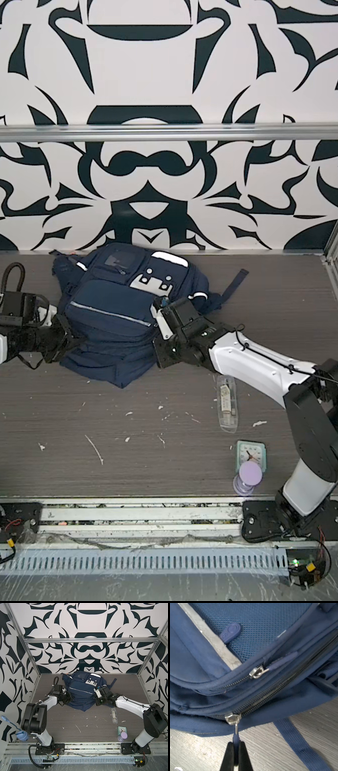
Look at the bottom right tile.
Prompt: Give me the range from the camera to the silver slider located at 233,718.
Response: Roughly 9.9 centimetres from the viewpoint.

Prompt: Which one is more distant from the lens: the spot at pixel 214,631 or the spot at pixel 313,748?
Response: The spot at pixel 313,748 is deeper.

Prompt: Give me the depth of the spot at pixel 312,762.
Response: Estimated at 17.3 centimetres.

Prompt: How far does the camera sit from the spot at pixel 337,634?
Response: It's roughly 10.6 centimetres from the lens.

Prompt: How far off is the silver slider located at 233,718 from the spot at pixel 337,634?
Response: ~11.5 centimetres

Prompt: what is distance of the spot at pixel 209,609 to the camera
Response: 10.2 centimetres, roughly.

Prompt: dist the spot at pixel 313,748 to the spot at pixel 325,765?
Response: approx 2.4 centimetres

